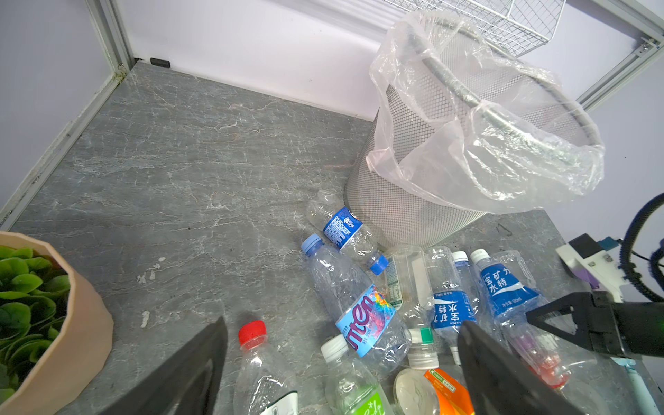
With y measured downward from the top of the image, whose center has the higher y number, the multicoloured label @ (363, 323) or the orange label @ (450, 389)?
The orange label
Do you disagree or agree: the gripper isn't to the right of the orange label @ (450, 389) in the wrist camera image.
Agree
